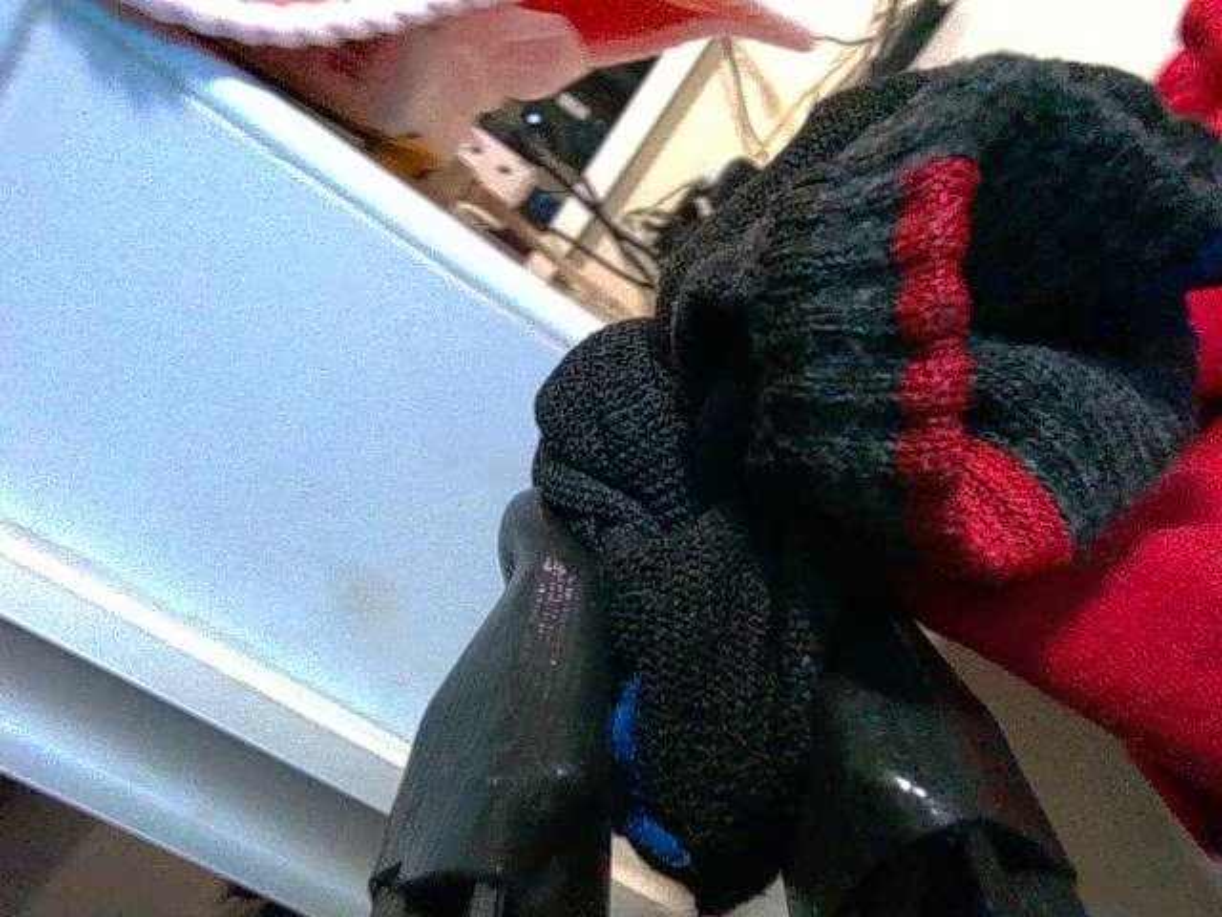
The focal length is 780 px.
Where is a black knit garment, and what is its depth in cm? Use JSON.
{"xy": [913, 358], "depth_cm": 5.6}
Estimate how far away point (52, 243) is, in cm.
19.9
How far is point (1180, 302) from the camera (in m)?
0.062
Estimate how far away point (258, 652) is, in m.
0.226
